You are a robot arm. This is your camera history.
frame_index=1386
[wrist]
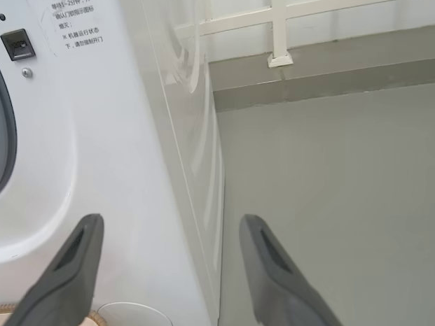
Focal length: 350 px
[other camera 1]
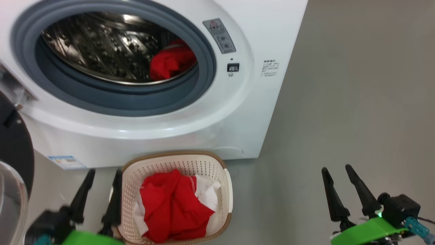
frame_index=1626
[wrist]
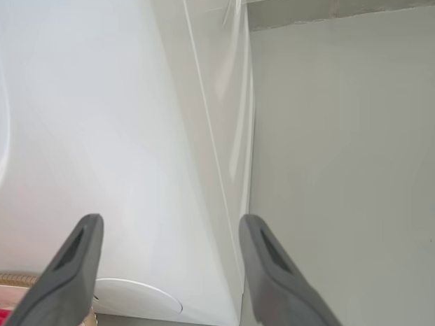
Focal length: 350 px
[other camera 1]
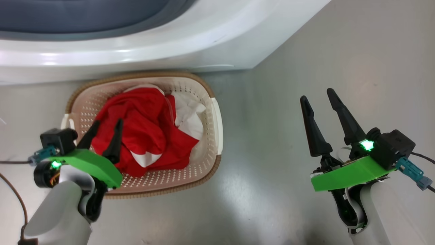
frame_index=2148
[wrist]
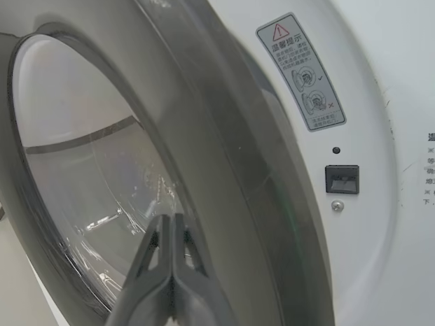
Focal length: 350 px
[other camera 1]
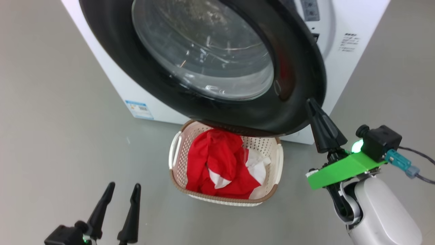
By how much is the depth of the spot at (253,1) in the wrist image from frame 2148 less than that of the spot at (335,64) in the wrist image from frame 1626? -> 0.557 metres
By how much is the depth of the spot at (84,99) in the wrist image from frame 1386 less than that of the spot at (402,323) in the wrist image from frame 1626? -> 0.135 metres
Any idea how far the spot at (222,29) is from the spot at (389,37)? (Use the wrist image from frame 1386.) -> around 0.556 metres
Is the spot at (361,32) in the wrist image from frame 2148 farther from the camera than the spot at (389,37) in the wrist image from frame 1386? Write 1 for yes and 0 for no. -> 0
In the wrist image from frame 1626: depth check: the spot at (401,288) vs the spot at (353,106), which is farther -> the spot at (353,106)
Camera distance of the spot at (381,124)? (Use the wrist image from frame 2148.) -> around 0.263 metres
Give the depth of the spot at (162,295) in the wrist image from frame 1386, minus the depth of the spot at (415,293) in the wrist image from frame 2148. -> 0.161 metres
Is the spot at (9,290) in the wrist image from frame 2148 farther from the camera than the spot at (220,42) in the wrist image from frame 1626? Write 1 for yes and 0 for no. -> 1
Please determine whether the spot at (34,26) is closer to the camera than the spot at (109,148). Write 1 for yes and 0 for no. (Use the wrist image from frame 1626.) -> 1
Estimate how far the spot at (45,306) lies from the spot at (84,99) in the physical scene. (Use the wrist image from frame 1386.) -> around 0.240 metres
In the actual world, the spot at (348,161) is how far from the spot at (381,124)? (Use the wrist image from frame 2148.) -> around 0.036 metres
